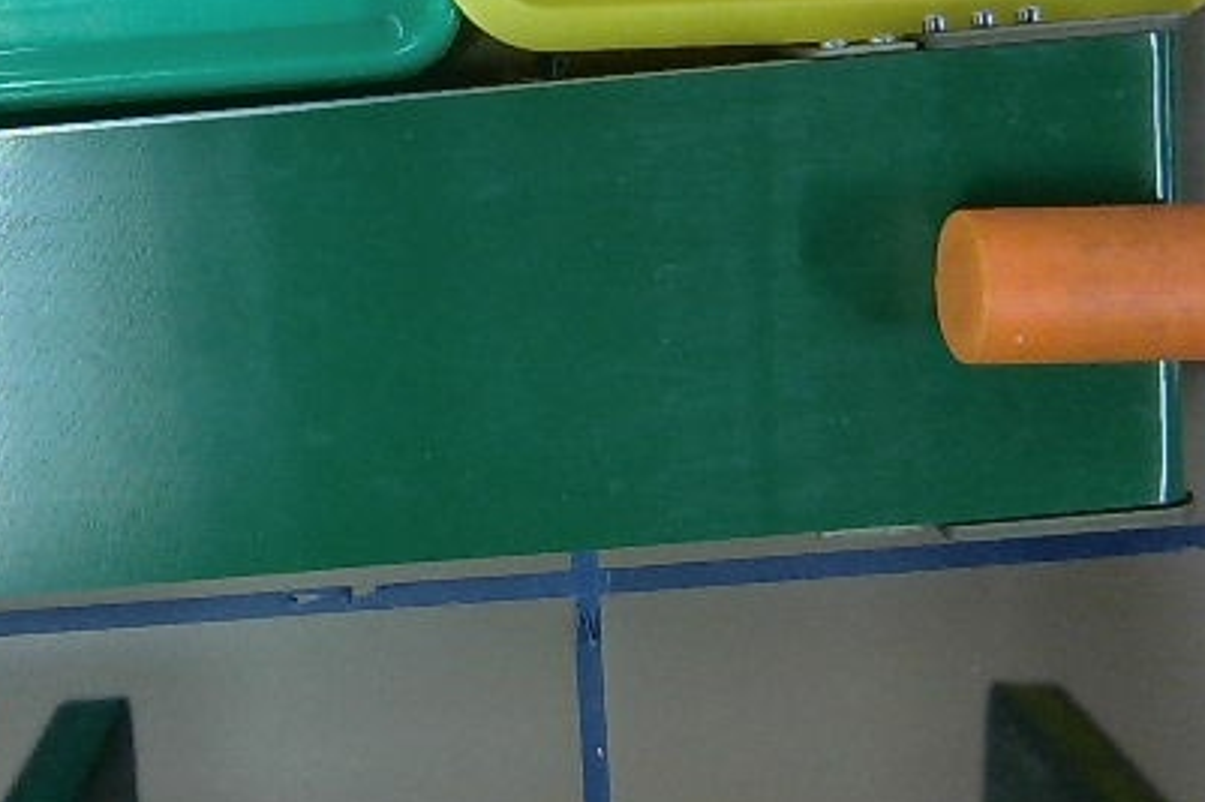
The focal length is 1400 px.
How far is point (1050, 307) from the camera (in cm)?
39.6
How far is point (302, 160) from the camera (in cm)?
42.9
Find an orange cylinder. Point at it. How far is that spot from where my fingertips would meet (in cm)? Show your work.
Where the fingertips would meet: at (550, 722), depth ~ 16.0 cm
Orange cylinder: at (1119, 280), depth ~ 39.7 cm
Ahead = object depth - fingertip depth = 39.7 - 16.0 = 23.7 cm
Right of the fingertips ~ 17.9 cm
Down from the fingertips ~ -4.0 cm
Straight-line distance = sqrt(ahead**2 + right**2 + down**2) = sqrt(23.7**2 + 17.9**2 + (-4.0)**2) = 30.0 cm
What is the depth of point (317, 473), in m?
0.44
